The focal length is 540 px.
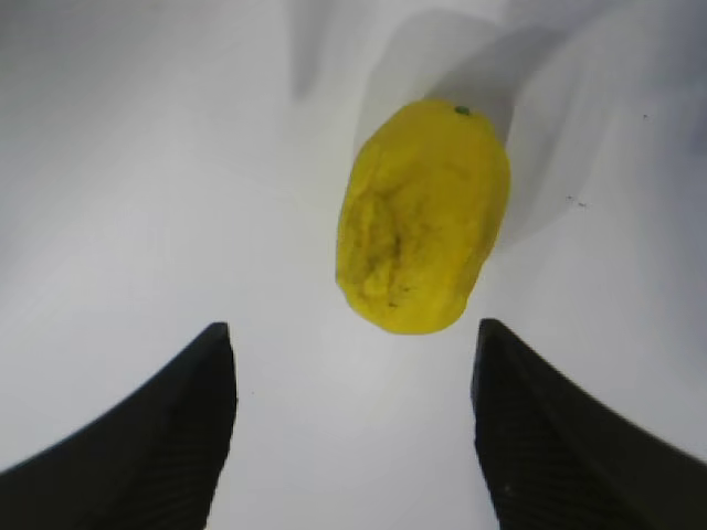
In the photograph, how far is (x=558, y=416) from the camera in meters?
0.081

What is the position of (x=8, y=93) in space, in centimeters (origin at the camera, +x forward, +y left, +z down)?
(19.3, 12.3, -5.4)

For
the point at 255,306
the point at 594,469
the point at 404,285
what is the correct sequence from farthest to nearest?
the point at 255,306
the point at 404,285
the point at 594,469

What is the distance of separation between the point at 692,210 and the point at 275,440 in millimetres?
184

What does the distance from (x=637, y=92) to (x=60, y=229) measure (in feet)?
0.688

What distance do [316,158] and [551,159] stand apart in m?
0.079

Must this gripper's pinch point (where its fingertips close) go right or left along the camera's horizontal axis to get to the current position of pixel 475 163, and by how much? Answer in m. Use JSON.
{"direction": "right", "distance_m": 0.033}

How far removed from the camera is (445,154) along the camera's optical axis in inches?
5.67

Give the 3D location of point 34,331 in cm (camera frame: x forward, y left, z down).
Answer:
(23.1, 13.5, 3.7)

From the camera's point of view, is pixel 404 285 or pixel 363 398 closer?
pixel 404 285

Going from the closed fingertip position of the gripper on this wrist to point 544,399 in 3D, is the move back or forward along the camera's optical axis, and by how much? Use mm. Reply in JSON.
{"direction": "back", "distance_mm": 35}

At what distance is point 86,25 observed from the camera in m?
0.182

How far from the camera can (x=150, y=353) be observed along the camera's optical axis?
0.748ft

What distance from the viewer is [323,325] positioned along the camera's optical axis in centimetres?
21.3

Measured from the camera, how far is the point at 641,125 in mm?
172

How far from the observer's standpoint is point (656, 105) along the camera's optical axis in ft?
0.556

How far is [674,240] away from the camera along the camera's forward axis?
18.4cm

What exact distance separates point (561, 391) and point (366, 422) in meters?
0.151

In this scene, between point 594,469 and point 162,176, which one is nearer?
point 594,469

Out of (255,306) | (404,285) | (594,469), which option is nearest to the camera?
(594,469)

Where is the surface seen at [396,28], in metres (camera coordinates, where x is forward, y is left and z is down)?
(0.171, -0.013, -0.068)

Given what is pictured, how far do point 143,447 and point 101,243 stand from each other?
0.518 feet

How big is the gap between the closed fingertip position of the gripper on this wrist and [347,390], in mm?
107

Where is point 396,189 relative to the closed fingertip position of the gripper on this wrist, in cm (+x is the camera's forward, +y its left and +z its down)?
(2.6, -1.2, -4.1)

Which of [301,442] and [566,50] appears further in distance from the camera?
[301,442]

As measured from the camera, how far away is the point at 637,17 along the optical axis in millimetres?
162

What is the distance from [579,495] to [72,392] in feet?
0.761
